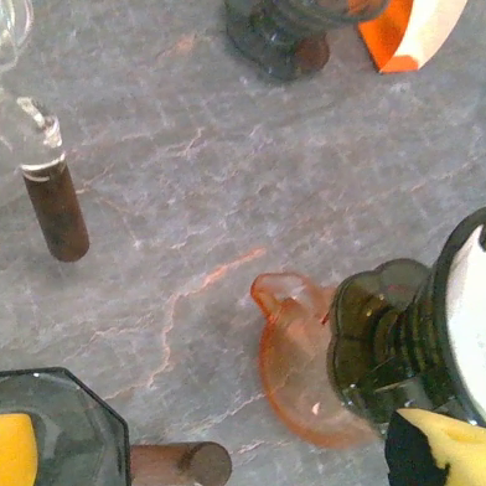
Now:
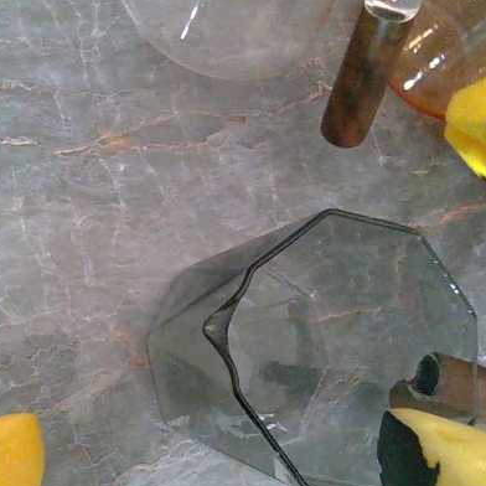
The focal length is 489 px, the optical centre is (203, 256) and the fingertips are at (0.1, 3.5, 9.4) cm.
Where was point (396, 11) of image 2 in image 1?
[48, 167]
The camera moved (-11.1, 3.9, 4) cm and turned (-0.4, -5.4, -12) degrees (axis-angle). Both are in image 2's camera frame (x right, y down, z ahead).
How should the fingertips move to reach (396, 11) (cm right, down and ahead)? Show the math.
In image 1: (48, 167)
Lens distortion: small
Corrected for the turn = (48, 167) rotated by (0.4, 5.4, 12) degrees = (118, 141)
Shift in x = 118 - 396 = -278 px
Pixels from centre = 118 - 203 = -85 px
Depth = (focal length × move right - pixels from centre × move ahead) / shift = (489 × (-11.1) - (-85) × 4) / (-278) = (-5427.9 - (-340)) / (-278) = -5087.9 / (-278) = 18.3 cm
Right of the camera ≈ 7.3 cm
Down from the camera ≈ -9.3 cm
From the fingertips = (right, down, depth) - fingertips = (7.3, -9.3, 18.3) - (0.1, 3.5, 9.4) = (7.2, -12.8, 8.9) cm
Between the fingers? no
